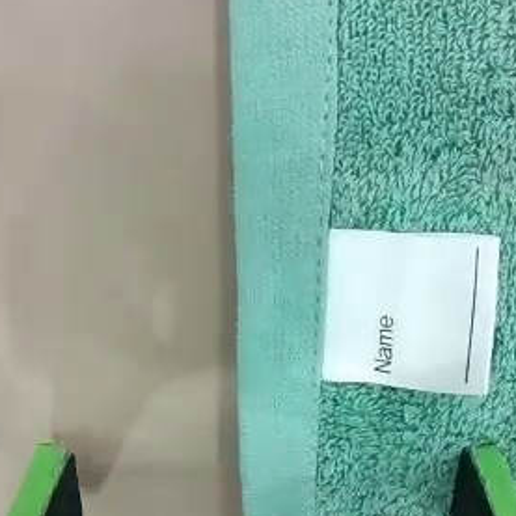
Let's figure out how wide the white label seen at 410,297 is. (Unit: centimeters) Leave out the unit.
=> 3.3
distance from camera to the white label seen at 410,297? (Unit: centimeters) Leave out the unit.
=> 12.6
